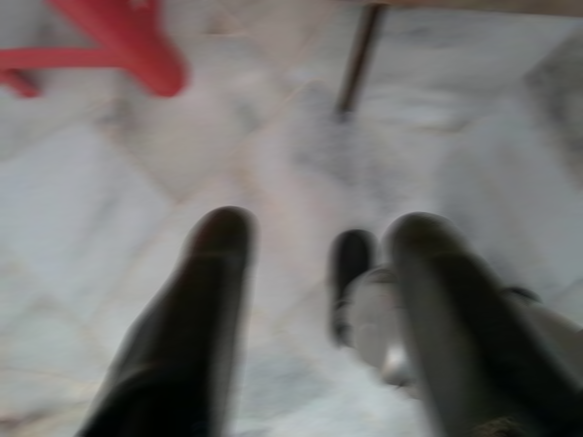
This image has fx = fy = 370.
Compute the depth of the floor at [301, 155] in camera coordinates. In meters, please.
0.658 meters.
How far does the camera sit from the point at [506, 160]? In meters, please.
0.641 meters.
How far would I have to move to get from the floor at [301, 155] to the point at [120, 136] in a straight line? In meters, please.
0.337 meters.
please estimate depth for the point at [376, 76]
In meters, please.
0.655 meters.
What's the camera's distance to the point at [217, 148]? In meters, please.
0.668 meters.
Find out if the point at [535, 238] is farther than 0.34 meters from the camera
Yes.
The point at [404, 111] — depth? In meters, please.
0.651 meters.
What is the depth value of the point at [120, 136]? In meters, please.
0.682 meters.
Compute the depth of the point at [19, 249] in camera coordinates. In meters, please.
0.691 meters.
